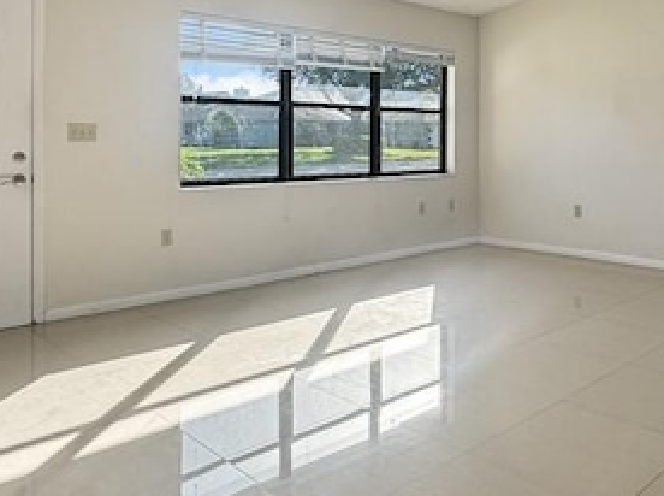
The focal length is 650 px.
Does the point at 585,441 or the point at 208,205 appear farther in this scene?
the point at 208,205

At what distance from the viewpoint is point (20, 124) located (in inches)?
176

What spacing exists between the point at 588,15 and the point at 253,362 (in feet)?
14.3

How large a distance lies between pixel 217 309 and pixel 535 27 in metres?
4.01

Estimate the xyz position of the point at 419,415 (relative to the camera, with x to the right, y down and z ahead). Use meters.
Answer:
(0.39, 0.69, 2.83)

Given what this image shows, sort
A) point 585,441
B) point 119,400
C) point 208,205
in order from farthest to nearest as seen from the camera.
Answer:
point 208,205, point 119,400, point 585,441

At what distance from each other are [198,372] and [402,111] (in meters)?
3.65

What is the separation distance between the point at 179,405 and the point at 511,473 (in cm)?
154

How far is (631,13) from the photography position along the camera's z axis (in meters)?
5.23

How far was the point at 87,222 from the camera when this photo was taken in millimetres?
4785

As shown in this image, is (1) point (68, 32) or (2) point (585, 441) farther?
(1) point (68, 32)

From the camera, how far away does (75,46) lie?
4.57 m

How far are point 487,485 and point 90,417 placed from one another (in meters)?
1.74

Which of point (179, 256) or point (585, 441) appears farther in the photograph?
point (179, 256)

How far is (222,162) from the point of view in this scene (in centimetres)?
537

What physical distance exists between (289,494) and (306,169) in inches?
149

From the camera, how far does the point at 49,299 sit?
4.71 meters

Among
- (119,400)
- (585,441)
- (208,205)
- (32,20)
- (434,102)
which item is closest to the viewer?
(585,441)

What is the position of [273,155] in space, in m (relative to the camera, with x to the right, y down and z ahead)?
(-0.44, -0.79, 5.61)

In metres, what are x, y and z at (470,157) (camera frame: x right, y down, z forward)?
(1.51, -0.99, 6.89)

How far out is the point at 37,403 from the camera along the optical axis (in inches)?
132

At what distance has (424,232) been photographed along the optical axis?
663 cm

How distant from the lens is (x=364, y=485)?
233 centimetres
